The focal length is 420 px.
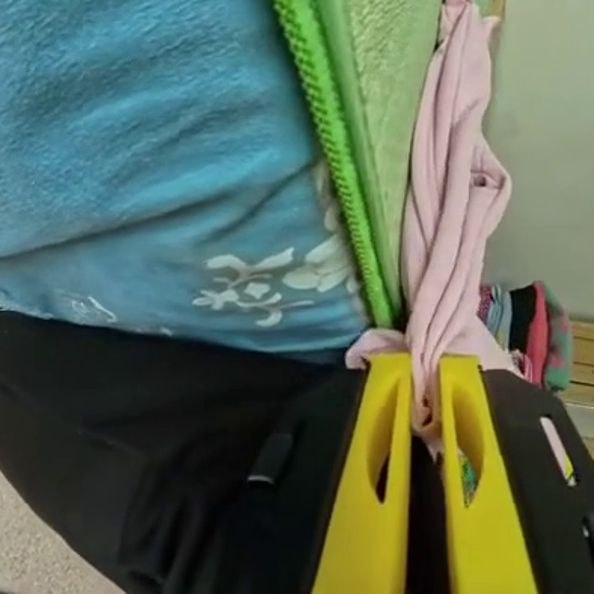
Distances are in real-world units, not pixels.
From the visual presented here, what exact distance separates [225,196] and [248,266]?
4.8 centimetres

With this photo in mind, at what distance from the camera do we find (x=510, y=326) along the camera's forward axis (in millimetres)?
1951

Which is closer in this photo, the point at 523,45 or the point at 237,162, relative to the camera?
the point at 237,162

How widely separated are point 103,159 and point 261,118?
0.06 meters

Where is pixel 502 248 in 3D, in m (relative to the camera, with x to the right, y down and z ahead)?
(1.118, -0.302, 2.176)

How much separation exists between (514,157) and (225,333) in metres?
1.78

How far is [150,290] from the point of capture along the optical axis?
24.9 cm

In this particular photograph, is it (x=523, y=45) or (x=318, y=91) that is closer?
(x=318, y=91)

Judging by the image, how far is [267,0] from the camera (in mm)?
110

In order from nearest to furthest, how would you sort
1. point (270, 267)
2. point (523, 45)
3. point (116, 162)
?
point (116, 162), point (270, 267), point (523, 45)

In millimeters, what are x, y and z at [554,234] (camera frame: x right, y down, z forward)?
(1298, -370, 1930)

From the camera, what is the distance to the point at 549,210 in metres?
1.81

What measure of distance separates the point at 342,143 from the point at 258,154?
0.104 feet

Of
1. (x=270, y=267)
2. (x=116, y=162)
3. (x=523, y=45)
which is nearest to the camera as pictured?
(x=116, y=162)

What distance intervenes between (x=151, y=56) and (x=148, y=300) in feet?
0.54

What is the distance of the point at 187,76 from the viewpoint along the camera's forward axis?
13.0cm

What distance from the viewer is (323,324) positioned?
10.72 inches

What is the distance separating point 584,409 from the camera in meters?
2.15

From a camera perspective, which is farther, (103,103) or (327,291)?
(327,291)

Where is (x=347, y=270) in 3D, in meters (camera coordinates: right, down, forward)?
(0.027, -0.014, 0.231)

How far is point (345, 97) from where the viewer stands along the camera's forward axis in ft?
0.50

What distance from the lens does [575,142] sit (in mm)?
1438

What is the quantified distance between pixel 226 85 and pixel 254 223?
6.9 cm
